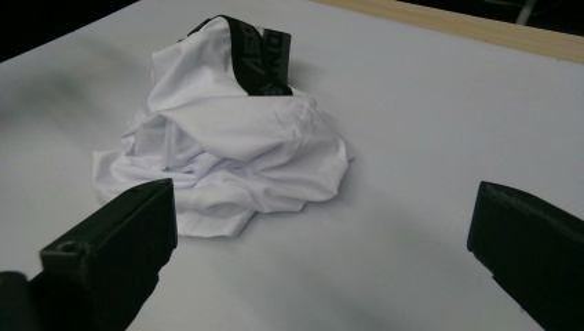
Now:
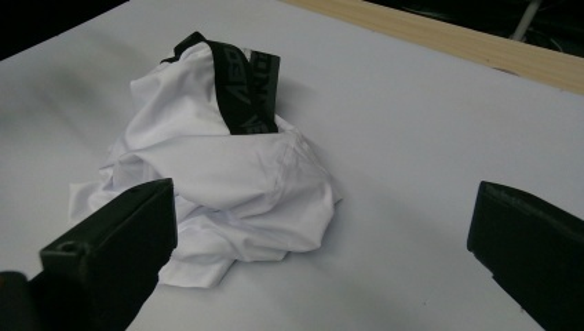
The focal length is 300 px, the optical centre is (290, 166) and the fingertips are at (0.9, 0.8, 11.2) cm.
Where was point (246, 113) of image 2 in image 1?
[261, 81]
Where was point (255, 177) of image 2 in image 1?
[274, 129]
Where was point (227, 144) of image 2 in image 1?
[246, 103]
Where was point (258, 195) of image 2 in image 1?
[278, 143]
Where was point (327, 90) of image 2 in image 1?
[335, 67]
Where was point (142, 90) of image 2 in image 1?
[164, 60]
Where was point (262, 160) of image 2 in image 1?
[279, 117]
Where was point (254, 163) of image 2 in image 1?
[271, 119]
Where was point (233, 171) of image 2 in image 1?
[252, 126]
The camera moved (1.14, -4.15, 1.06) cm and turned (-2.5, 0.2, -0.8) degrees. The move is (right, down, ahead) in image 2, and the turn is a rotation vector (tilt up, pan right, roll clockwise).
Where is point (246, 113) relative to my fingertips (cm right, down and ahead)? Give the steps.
Same point in image 1: (261, 81)
Lens distortion: small
With the camera's turn undone = (261, 81) rotated by (2.5, -0.2, 0.8) degrees = (261, 66)
Shift in y = 66 - 113 = -47 px
Pixels from centre = 66 - 166 = -100 px
Depth = (focal length * move down - pixels from centre * move ahead) / shift = (300 * (-4.15) - (-100) * 1.06) / (-47) = (-1245 - (-106)) / (-47) = -1139 / (-47) = 24.2 cm
Right of the camera = (x - centre x) * depth / focal length = (246 - 290) * 24.2 / 300 = -3.5 cm
Down from the camera = (y - centre y) * depth / focal length = (113 - 166) * 24.2 / 300 = -4.3 cm
Offset = (right, down, depth) - fingertips = (-3.5, -4.3, 24.2) - (0.9, 0.8, 11.2) = (-4.4, -5.1, 13.0) cm
Is that point where the fingertips would close? no
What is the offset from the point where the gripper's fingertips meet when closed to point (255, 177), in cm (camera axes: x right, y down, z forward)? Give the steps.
Same point in image 1: (274, 129)
Lens distortion: small
With the camera's turn undone = (274, 129) rotated by (2.5, -0.2, 0.8) degrees = (273, 115)
Shift in y = 115 - 177 = -62 px
Pixels from centre = 115 - 166 = -51 px
Depth = (focal length * move down - pixels from centre * move ahead) / shift = (300 * (-4.15) - (-51) * 1.06) / (-62) = (-1245 - (-54.06)) / (-62) = -1190.94 / (-62) = 19.2 cm
Right of the camera = (x - centre x) * depth / focal length = (255 - 290) * 19.2 / 300 = -2.2 cm
Down from the camera = (y - centre y) * depth / focal length = (177 - 166) * 19.2 / 300 = 0.7 cm
Offset = (right, down, depth) - fingertips = (-2.2, 0.7, 19.2) - (0.9, 0.8, 11.2) = (-3.1, -0.1, 8.0) cm
Is that point where the fingertips would close? no
